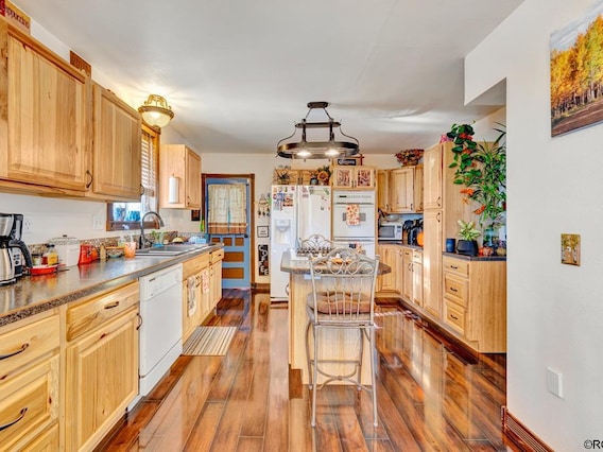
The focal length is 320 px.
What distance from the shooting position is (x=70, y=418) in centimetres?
140

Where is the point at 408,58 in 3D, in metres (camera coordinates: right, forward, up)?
(0.84, 2.56, 1.33)

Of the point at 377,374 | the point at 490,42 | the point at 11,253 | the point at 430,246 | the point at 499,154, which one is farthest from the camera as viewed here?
the point at 430,246

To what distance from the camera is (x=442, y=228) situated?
3.68 meters

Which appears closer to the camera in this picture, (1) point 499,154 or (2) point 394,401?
(2) point 394,401

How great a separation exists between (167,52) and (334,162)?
3481 millimetres

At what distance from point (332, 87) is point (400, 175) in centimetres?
284

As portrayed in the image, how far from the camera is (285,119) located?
3.92 meters

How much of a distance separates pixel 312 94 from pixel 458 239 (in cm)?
224

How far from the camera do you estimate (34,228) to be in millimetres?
1999

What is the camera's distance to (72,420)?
141 cm

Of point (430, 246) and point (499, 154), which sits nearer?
point (499, 154)

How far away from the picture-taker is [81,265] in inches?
86.9

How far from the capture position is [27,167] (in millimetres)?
1554

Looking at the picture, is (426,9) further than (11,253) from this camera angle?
Yes

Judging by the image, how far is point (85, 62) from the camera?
250 cm

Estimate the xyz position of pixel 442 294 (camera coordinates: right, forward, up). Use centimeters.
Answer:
(159, 369, -78)

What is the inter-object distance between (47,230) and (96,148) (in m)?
0.66

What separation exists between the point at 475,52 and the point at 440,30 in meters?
0.43

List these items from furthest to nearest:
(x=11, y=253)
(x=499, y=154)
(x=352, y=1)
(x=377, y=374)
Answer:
(x=499, y=154) → (x=377, y=374) → (x=352, y=1) → (x=11, y=253)

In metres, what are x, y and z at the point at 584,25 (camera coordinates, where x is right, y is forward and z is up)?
(1.26, 1.48, 0.89)

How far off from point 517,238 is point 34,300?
8.13 ft

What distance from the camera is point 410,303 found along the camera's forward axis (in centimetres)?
481
